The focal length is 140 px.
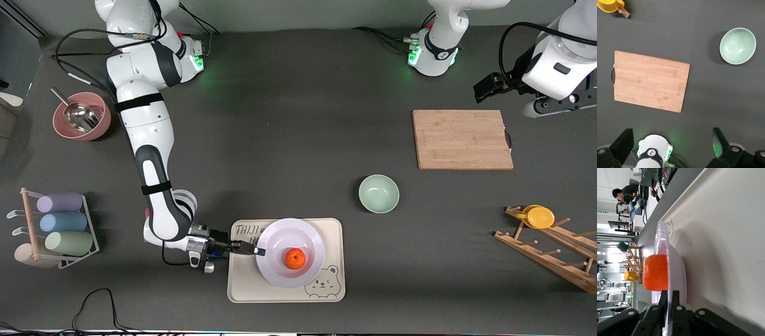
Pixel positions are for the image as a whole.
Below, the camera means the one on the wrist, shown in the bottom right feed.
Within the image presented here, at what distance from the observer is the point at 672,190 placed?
1.072 ft

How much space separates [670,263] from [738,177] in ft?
0.373

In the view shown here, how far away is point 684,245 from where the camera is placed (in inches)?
9.07

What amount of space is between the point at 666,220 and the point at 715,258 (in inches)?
8.94

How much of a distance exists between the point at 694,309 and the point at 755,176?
16.4 centimetres

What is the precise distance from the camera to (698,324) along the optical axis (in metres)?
0.106

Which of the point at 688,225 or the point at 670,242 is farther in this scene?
the point at 670,242

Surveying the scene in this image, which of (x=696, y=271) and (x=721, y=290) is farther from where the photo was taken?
(x=696, y=271)

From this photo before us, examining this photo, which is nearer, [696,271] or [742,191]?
[742,191]

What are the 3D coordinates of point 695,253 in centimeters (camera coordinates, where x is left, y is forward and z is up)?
(-2.1, 19.1, -0.2)

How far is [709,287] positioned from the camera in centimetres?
15.7

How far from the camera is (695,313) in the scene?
11.1cm

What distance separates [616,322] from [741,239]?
11.9 centimetres

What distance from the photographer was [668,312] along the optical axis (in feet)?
0.417

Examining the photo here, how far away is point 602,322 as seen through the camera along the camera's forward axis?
98 millimetres

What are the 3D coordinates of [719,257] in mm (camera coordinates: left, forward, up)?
(-40, 144, -6)

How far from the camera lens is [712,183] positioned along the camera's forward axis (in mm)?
161

